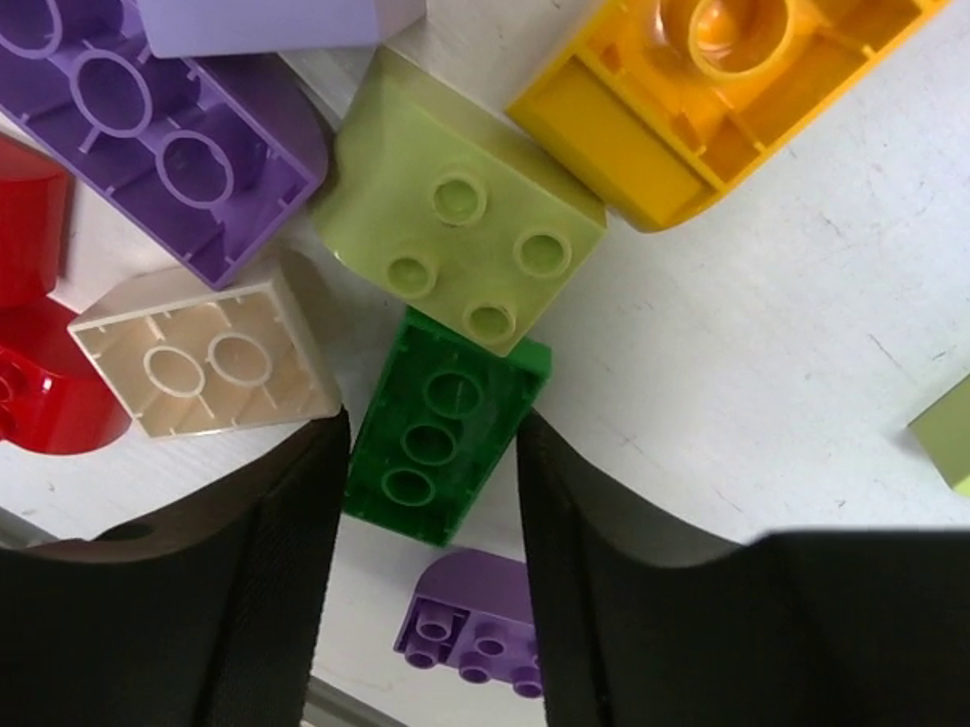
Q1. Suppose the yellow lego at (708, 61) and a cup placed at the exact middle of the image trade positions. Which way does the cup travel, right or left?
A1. right

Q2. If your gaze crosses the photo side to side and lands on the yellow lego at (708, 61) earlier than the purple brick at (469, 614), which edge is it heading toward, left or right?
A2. left

